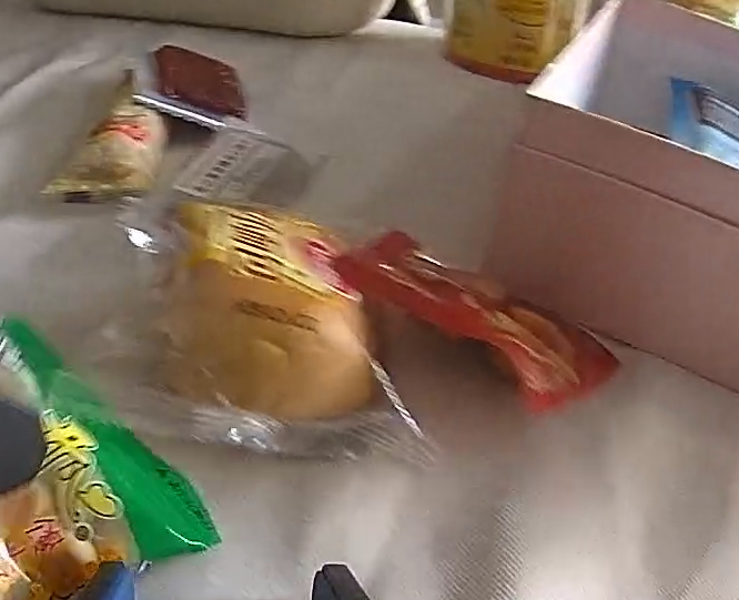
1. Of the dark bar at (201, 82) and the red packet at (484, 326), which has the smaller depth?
the red packet
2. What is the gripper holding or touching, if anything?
Nothing that can be seen
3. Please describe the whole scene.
Several wrapped snacks are spread out on a pale cloth surface, including a bun in clear plastic and a red packet beside it. An open pink box with a blue packet inside stands on the right, and a green and clear packet lies at the lower left. The picture is somewhat blurry.
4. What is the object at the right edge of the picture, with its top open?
A pink box
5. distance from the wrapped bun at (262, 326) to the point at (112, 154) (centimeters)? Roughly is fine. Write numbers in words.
fourteen centimetres
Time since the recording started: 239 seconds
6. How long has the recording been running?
239 seconds
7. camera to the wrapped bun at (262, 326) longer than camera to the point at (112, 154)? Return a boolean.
false
